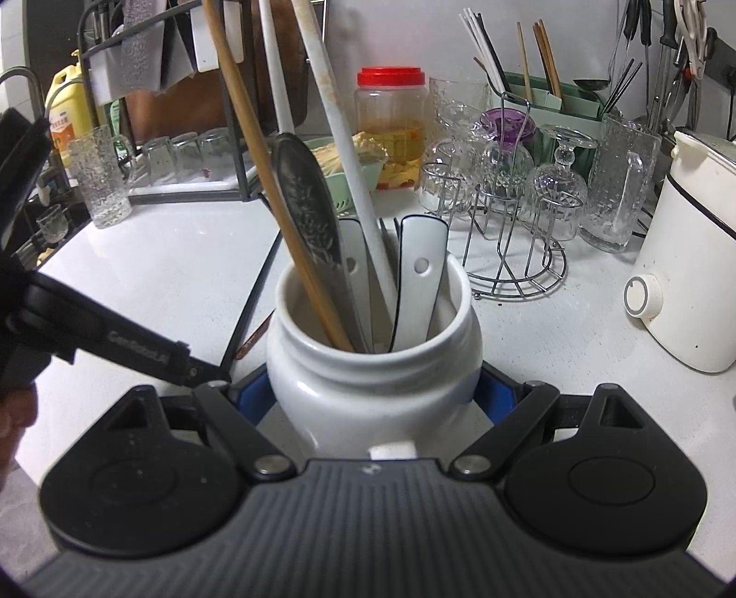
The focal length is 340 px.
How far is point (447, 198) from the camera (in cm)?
34.0
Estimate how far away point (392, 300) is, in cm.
11.5
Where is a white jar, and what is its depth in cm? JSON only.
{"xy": [351, 405], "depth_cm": 8.6}
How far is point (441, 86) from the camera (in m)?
0.361
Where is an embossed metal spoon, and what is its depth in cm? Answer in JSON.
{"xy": [307, 198], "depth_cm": 9.5}
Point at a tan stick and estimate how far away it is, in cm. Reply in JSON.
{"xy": [323, 306], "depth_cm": 10.5}
